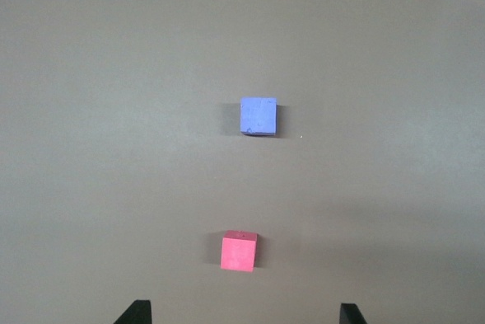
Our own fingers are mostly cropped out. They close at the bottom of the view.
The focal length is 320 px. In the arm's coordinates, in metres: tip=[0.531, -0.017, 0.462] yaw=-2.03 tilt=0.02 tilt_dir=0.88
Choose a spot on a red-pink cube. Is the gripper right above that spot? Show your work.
Red-pink cube: at (239, 246)
Going straight down, the gripper lands at: (265, 212)
Gap right in the picture ≈ -0.047 m
Gap up in the picture ≈ -0.057 m
Picture right, in the arm's axes = (cos(yaw), sin(yaw)) = (cos(-2.03), sin(-2.03)) = (-0.443, -0.896)
Picture up, in the arm's axes = (-sin(yaw), cos(yaw)) = (0.896, -0.443)
Move = gap right × picture right + gap up × picture up = -0.047 × (-0.443, -0.896) + (-0.057) × (0.896, -0.443) = (-0.030, 0.067) m
New position = tip + move = (0.531, -0.017) + (-0.030, 0.067) = (0.501, 0.050) m
Distance to move = √((-0.030)² + 0.067²) = 0.073 m
Lined up (within 0.02 m)? 0.073 ≥ 0.02, so no
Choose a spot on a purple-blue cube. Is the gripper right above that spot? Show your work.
Purple-blue cube: at (258, 110)
Going straight down, the gripper lands at: (265, 212)
Gap right in the picture ≈ -0.006 m
Gap up in the picture ≈ 0.184 m
Picture right, in the arm's axes = (cos(yaw), sin(yaw)) = (cos(-2.03), sin(-2.03)) = (-0.443, -0.896)
Picture up, in the arm's axes = (-sin(yaw), cos(yaw)) = (0.896, -0.443)
Move = gap right × picture right + gap up × picture up = -0.006 × (-0.443, -0.896) + 0.184 × (0.896, -0.443) = (0.168, -0.076) m
New position = tip + move = (0.531, -0.017) + (0.168, -0.076) = (0.699, -0.093) m
Distance to move = √(0.168² + (-0.076)²) = 0.184 m
Lined up (within 0.02 m)? 0.184 ≥ 0.02, so no
